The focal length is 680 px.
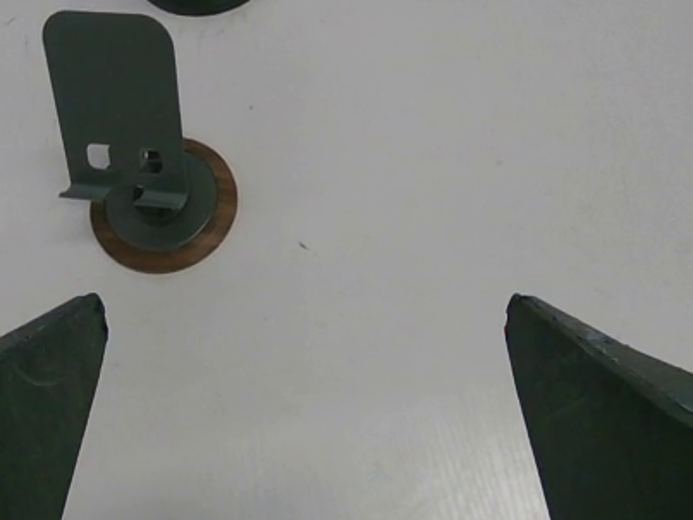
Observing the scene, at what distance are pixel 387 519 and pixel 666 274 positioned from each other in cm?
21.1

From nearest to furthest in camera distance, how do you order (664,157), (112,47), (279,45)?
(112,47), (664,157), (279,45)

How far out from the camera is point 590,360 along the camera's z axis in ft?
0.36

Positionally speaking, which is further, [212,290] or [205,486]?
[212,290]

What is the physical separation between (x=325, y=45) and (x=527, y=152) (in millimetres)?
155

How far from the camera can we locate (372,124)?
0.44m

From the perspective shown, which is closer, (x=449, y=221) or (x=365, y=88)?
(x=449, y=221)

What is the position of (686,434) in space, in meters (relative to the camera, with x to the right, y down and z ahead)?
(0.040, 0.020, 0.081)

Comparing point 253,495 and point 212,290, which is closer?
point 253,495

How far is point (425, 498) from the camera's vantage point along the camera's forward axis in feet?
1.17

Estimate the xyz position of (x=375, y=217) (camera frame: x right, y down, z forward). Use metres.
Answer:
(0.018, -0.026, 0.416)

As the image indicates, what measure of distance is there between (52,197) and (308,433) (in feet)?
0.73

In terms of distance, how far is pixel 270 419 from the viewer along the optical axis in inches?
14.71

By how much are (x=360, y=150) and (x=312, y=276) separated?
0.295ft

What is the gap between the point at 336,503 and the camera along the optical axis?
1.172 feet

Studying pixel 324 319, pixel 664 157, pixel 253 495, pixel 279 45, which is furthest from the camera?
pixel 279 45

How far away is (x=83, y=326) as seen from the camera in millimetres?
133

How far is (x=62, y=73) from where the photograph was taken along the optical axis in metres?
0.32

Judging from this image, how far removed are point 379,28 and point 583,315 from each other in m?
0.24

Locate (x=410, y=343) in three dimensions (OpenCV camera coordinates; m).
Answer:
(0.036, 0.047, 0.387)

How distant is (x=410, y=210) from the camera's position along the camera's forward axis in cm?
41.7

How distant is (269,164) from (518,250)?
0.16 m

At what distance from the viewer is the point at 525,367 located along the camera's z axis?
5.55 inches
